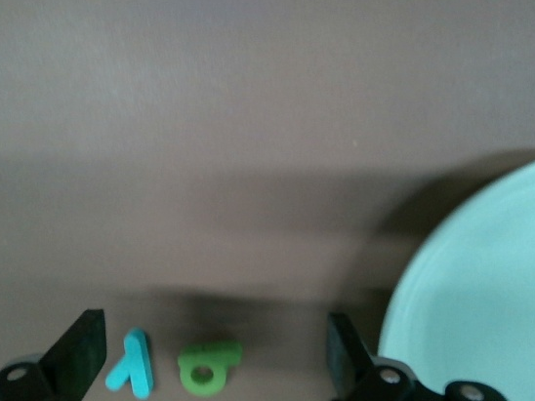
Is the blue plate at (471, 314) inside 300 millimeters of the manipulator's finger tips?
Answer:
yes
